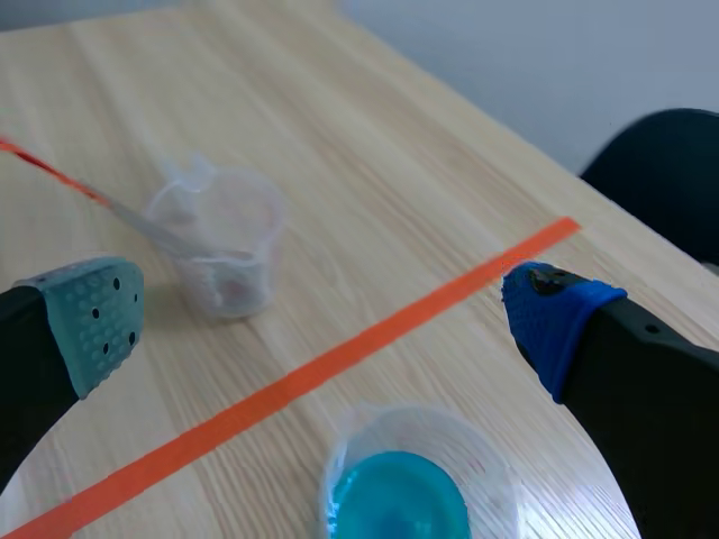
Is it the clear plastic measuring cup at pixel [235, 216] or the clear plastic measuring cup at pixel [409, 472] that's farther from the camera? clear plastic measuring cup at pixel [235, 216]
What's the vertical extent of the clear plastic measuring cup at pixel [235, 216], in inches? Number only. 3.3
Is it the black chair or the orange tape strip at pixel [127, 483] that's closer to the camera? orange tape strip
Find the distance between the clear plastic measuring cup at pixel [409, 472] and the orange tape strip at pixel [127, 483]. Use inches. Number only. 6.9
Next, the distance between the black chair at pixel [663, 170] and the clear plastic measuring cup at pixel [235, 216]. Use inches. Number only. 18.7
